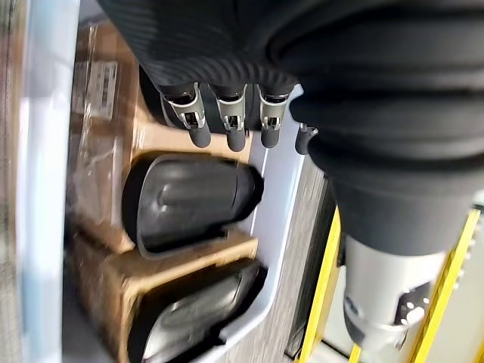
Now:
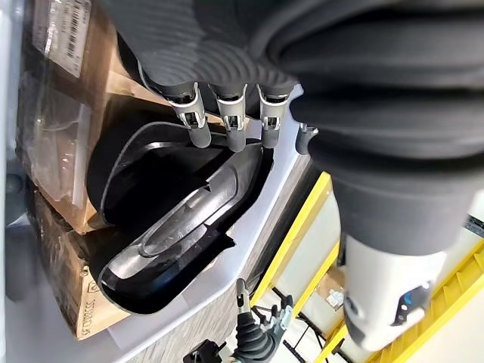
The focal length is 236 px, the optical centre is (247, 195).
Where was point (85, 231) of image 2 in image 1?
[123, 251]
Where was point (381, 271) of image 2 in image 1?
on the gripper
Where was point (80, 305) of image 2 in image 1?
[122, 328]
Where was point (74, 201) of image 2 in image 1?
[112, 223]
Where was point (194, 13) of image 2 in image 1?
on the gripper
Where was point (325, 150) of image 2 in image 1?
on the gripper
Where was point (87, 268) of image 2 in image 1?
[127, 284]
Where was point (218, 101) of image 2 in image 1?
on the gripper
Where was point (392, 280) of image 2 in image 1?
on the gripper
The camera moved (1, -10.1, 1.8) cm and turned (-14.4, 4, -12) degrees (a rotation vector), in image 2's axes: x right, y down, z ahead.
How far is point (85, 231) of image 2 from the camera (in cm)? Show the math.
Same point in image 1: (123, 251)
Lens distortion: small
Corrected for the turn = (123, 251) rotated by (14.4, -4, 12) degrees = (100, 163)
Parallax in y = 163 − 231 = -68 px
Pixels from centre = 163 − 195 = -32 px
Depth = (focal length × move down − pixels from centre × move ahead) / parallax = (236 × (-10.1) − (-32) × 1.8) / (-68) = (-2383.6 − (-57.6)) / (-68) = -2326 / (-68) = 34.2 cm
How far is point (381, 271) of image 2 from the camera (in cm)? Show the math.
Same point in image 1: it moves with the camera, so can't triangulate
Depth by eye ≈ 6.4 cm
